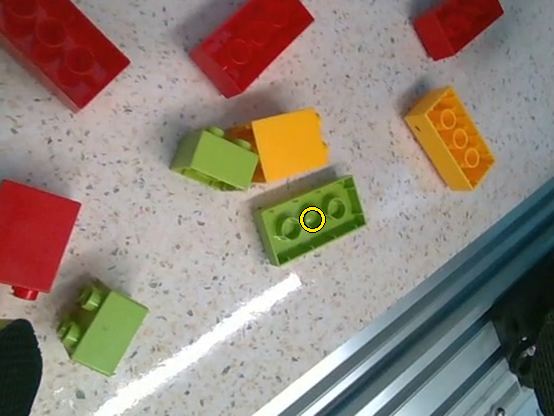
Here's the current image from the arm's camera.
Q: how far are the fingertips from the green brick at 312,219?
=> 20.5 cm.
